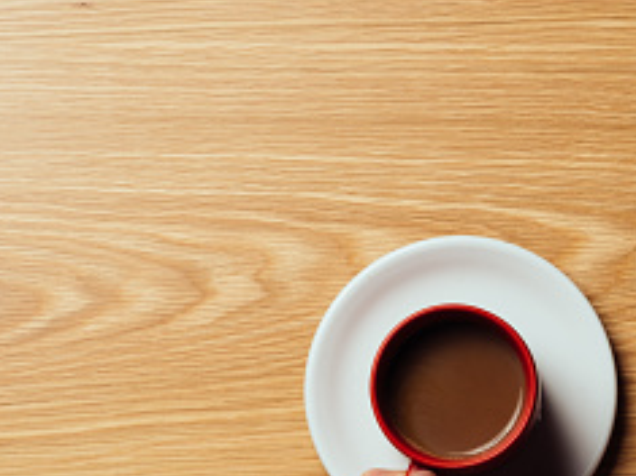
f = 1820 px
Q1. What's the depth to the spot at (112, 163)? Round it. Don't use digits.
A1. Ninety-nine centimetres.

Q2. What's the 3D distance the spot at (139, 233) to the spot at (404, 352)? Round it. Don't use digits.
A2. Eighteen centimetres.

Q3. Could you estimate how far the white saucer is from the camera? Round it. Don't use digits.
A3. Ninety-six centimetres.

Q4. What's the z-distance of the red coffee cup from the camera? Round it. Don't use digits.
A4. Ninety-two centimetres.

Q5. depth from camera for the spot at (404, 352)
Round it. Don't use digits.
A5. Ninety-two centimetres.

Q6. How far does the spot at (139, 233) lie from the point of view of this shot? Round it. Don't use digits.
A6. Ninety-nine centimetres.

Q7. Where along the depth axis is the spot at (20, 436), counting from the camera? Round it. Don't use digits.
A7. Ninety-nine centimetres.

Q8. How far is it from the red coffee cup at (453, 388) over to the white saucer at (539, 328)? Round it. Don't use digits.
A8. Seven centimetres.

